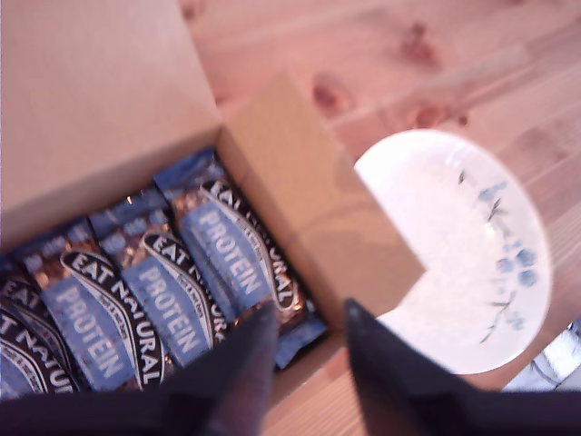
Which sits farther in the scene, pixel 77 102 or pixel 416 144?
pixel 416 144

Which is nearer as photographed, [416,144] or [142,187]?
[142,187]

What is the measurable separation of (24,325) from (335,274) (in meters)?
0.166

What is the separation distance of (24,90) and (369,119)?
0.274 m

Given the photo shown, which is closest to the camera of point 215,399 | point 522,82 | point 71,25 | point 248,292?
point 215,399

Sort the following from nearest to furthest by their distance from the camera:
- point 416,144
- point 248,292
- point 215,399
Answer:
point 215,399 → point 248,292 → point 416,144

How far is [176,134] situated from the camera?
0.216 m

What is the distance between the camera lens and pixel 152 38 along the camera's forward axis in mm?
203

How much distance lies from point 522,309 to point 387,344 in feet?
0.948

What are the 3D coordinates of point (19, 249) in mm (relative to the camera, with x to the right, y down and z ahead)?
(-154, 15, 230)

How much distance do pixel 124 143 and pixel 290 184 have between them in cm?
8.5

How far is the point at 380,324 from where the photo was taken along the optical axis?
0.360 ft

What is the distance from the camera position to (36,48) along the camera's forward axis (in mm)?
178

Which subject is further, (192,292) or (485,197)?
(485,197)

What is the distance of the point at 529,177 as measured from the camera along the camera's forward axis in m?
0.419

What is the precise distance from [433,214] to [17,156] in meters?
0.299

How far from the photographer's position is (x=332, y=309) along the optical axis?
23.5 cm

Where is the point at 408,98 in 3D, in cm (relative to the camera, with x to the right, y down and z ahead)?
(10.9, -12.1, 39.9)

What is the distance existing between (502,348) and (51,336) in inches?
11.87

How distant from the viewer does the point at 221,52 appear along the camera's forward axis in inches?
13.74

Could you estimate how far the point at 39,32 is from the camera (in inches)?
6.98

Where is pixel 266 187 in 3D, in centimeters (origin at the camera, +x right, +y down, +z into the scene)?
(-1.7, -2.0, 22.8)

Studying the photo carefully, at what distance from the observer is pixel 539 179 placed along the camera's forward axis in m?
0.423
